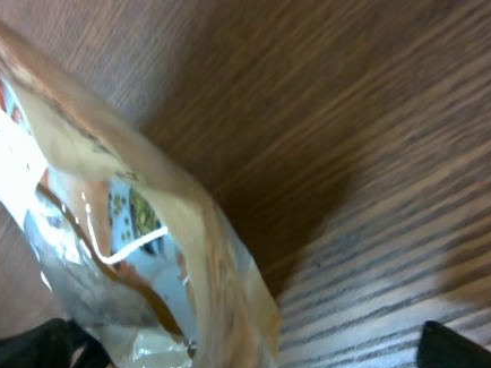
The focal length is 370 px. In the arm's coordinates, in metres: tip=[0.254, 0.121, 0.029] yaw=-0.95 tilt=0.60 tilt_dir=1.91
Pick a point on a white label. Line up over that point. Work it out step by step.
White label: pixel (2, 151)
Going straight down, the gripper lands at: (310, 276)
Error right in the picture ≈ -0.059 m
Error up in the picture ≈ 0.046 m
Picture right, in the arm's axes = (cos(yaw), sin(yaw)) = (cos(-0.95), sin(-0.95)) = (0.582, -0.813)
Picture up, in the arm's axes = (-sin(yaw), cos(yaw)) = (0.813, 0.582)
Move = error right · picture right + error up · picture up = -0.059 · (0.582, -0.813) + 0.046 · (0.813, 0.582) = (0.003, 0.075) m
Target = tip + move = (0.254, 0.121) + (0.003, 0.075) = (0.257, 0.196) m
Distance to move = √(0.003² + 0.075²) = 0.075 m
Lined up already (within 0.02 m)? 0.075 ≥ 0.02, so no
